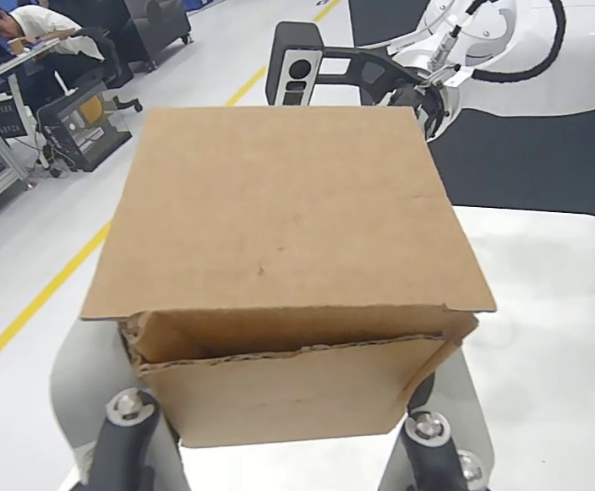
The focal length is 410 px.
- Report the depth value at the spot at (226, 119). (Unit: centimetres)
= 12.6
- camera to the carton near (280, 214) distance pls
(Unit: centimetres)
= 9.7
- Find which of the spot at (122, 33) and the spot at (108, 204) lies farther from the camera.
= spot at (122, 33)
- Does the spot at (223, 265) appear closer to the camera than the spot at (220, 460) in this picture?
= Yep.
